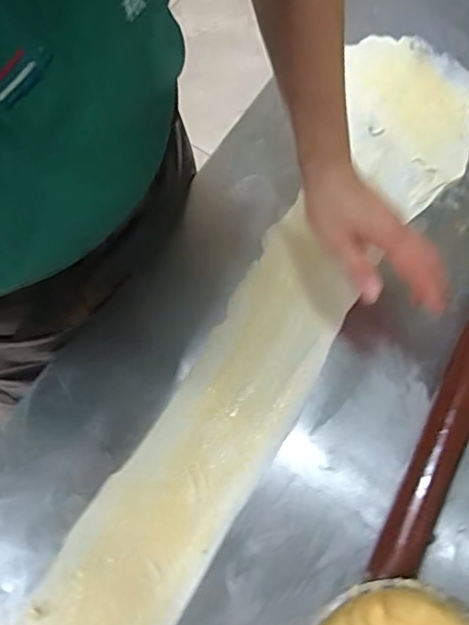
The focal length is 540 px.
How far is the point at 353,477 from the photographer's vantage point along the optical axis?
48.3 cm

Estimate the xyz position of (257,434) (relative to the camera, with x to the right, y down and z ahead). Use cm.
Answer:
(2.1, 11.6, 49.6)

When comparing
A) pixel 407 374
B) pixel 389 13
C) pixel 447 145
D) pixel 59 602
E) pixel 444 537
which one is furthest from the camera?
pixel 389 13

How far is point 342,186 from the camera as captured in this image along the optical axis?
46.9 centimetres

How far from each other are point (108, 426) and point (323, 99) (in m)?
0.328

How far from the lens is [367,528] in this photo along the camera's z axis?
46.5 centimetres

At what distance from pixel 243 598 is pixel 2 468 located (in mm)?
240

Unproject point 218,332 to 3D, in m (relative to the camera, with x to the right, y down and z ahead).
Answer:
(-0.016, 0.022, 0.527)

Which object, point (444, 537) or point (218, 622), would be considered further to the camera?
point (444, 537)

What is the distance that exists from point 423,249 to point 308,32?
186mm

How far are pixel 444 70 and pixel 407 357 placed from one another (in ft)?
1.140

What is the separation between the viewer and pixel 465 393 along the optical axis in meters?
0.502

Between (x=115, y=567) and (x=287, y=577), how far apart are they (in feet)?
0.492

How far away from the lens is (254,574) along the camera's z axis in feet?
1.456

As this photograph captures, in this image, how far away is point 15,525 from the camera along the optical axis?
43.7 cm

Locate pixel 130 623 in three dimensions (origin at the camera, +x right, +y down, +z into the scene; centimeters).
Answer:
(-8.7, 26.0, 41.6)

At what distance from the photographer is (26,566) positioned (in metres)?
0.424

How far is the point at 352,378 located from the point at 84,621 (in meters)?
0.322

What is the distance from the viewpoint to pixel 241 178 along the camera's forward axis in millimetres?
591

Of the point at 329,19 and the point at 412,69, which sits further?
the point at 412,69

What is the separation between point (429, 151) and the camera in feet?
2.062

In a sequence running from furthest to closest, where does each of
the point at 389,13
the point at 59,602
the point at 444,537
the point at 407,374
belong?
the point at 389,13 > the point at 407,374 > the point at 444,537 > the point at 59,602

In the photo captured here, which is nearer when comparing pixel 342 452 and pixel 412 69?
pixel 342 452
